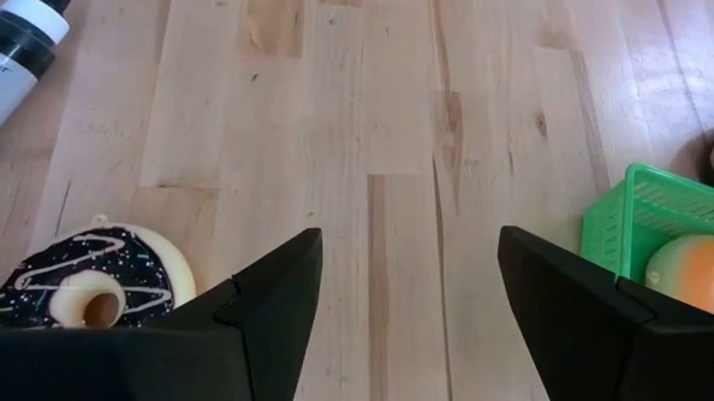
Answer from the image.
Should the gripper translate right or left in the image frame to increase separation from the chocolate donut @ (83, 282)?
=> Right
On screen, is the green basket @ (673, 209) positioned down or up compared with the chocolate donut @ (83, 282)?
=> Up
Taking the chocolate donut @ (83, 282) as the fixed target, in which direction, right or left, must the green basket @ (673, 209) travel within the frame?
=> Left
